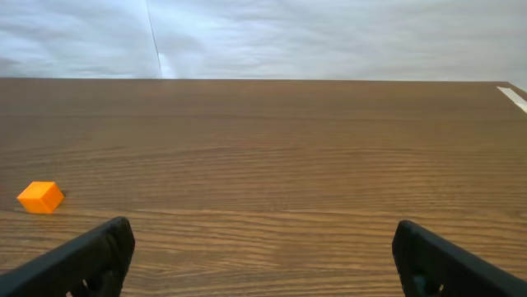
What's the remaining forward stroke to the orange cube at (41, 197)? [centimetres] roughly 15.9 cm
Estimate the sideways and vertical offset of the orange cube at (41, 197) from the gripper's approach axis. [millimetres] 248 mm to the left, 112 mm down
